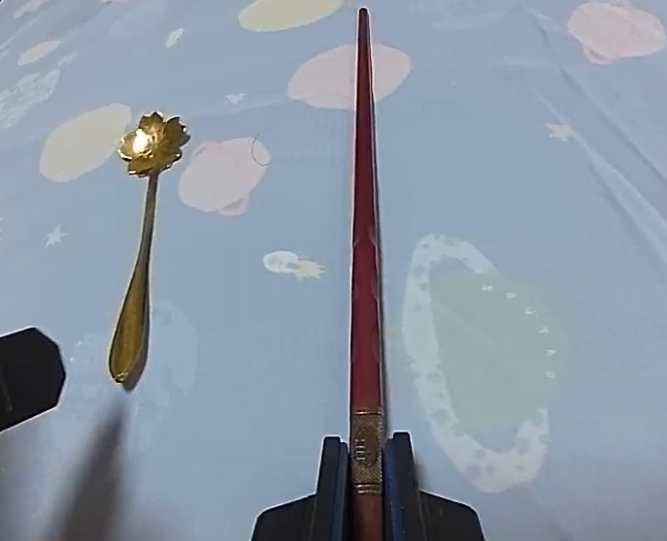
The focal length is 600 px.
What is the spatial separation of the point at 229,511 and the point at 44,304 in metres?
0.108

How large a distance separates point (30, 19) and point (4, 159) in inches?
8.00

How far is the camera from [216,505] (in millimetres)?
133

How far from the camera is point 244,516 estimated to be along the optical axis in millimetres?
130

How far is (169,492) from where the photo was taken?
13.9 centimetres

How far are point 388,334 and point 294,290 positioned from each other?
0.032 metres

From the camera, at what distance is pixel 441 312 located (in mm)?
152

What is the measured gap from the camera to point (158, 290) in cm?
18.2

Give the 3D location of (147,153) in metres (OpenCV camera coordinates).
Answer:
(-0.071, -0.045, 0.218)

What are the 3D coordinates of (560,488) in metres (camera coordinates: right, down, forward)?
(0.048, 0.046, 0.116)

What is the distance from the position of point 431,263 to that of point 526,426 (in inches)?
2.12

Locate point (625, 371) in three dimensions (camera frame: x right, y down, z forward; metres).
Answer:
(0.068, 0.023, 0.128)

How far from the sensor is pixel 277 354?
0.513 ft

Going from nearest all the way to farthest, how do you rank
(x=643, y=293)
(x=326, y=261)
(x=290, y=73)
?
(x=643, y=293)
(x=326, y=261)
(x=290, y=73)

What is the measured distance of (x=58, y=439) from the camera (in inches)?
6.16

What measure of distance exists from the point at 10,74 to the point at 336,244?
0.949 ft

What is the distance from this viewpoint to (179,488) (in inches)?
5.46

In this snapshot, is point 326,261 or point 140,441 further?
point 326,261

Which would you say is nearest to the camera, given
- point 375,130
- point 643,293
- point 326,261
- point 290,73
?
point 643,293

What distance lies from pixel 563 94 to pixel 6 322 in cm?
21.3

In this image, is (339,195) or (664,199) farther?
(339,195)

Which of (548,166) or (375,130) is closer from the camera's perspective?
(548,166)

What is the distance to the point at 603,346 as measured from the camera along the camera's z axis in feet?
0.439
